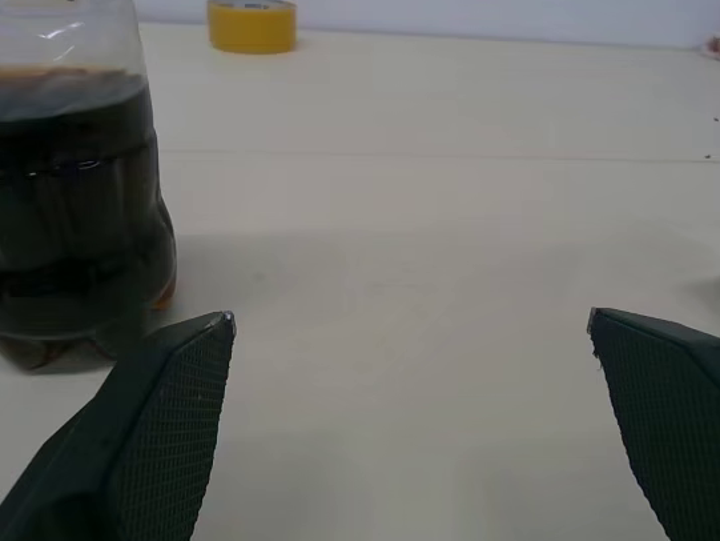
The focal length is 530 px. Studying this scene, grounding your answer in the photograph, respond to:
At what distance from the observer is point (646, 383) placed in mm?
82

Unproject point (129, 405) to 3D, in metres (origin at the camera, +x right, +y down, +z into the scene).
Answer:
(-0.029, 0.017, 0.065)

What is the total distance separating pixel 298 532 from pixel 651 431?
79 millimetres

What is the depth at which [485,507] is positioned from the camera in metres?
0.13

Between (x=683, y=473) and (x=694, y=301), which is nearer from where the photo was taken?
(x=683, y=473)

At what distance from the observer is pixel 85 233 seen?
15.3 cm

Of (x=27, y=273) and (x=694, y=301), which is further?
(x=694, y=301)

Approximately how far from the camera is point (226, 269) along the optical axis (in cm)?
22.6

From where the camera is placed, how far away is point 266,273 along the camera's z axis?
22.6 centimetres

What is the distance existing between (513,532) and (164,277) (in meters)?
0.14

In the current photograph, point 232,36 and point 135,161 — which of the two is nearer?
point 135,161

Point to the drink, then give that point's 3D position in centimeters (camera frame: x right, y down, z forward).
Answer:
(55, 209), at (-8.3, -1.6, 14.4)

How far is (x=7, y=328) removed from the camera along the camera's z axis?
0.16 meters

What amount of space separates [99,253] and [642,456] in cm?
14.9

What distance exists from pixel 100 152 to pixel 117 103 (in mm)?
14

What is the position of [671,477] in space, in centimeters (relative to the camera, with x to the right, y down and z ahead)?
(4.6, 3.1, 7.5)

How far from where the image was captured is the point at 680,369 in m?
0.07

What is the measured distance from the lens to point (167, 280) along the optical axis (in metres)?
0.19
